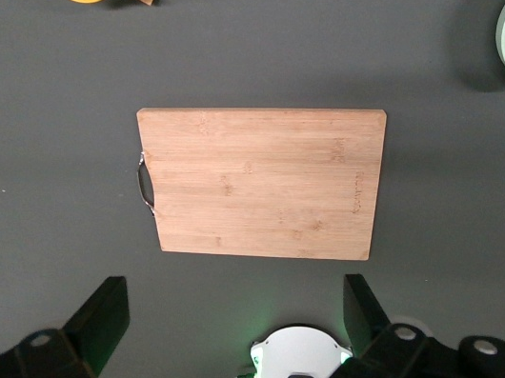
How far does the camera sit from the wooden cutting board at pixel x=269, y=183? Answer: 527 mm
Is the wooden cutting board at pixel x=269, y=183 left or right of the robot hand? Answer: Right
